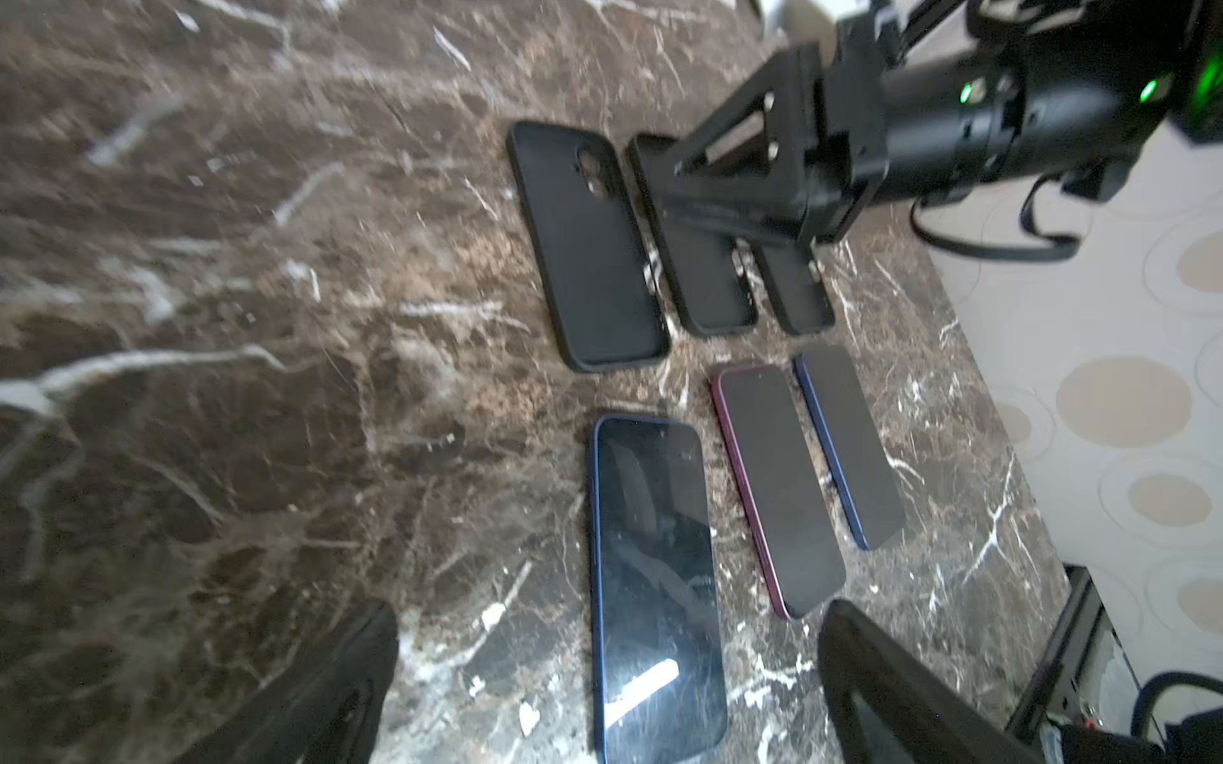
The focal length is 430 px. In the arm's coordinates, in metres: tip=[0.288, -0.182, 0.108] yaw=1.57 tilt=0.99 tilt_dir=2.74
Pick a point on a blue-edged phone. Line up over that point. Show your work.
Blue-edged phone: at (654, 580)
Where the gripper would land: (476, 609)
Offset right in the picture ~ 0.086 m
Offset up in the picture ~ 0.009 m
Picture right, in the arm's axes = (cos(yaw), sin(yaw)) = (cos(1.57), sin(1.57)) = (0.001, 1.000)
Picture up, in the arm's axes = (-sin(yaw), cos(yaw)) = (-1.000, 0.001)
Move = offset right * picture right + offset up * picture up = 0.086 * (0.001, 1.000) + 0.009 * (-1.000, 0.001) = (-0.009, 0.086) m
Target = tip + move = (0.288, -0.182) + (-0.009, 0.086) = (0.279, -0.096) m
Distance to move = sqrt((-0.009)**2 + 0.086**2) = 0.086 m
Already lined up (within 0.02 m)? 0.086 >= 0.02, so no
